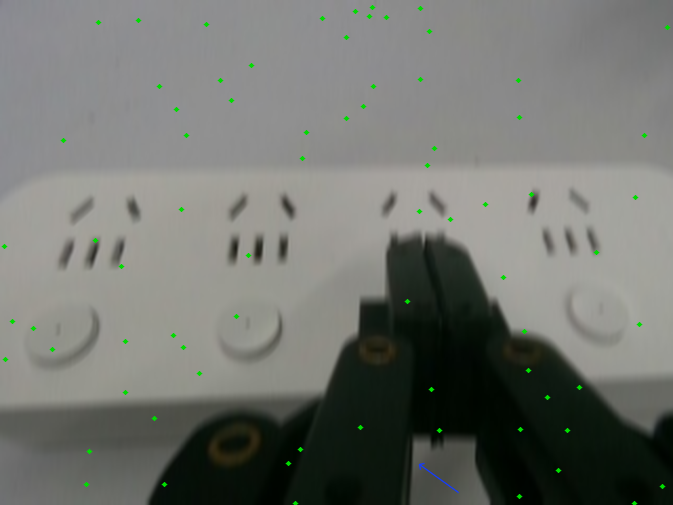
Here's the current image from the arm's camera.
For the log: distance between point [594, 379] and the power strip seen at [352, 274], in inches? 2.4 in
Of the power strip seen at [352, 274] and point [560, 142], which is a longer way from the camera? point [560, 142]
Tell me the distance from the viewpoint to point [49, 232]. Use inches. 4.9 in
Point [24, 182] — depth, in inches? 7.0 in
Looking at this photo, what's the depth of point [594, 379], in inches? 3.8 in
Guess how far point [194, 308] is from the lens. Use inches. 4.4 in
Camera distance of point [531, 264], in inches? 4.5 in
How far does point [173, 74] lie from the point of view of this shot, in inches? 8.3 in
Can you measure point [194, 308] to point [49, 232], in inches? 1.8 in
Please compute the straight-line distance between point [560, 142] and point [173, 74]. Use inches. 6.8 in
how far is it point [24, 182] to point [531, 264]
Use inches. 7.0 in
